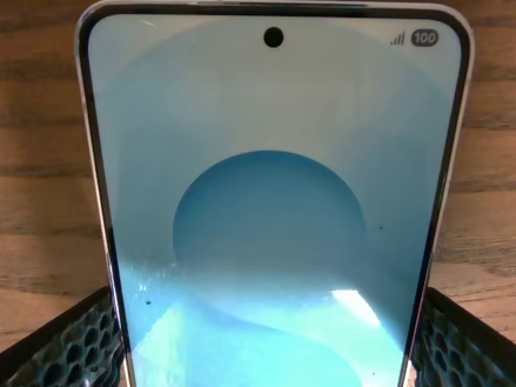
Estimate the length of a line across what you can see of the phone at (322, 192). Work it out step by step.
Real span ≈ 6.9 cm
Edges: (98, 192), (444, 192)
Span in the image = 444 - 98 = 346 px
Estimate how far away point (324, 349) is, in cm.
9.0
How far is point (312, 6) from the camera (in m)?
0.064
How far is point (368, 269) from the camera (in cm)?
8.2
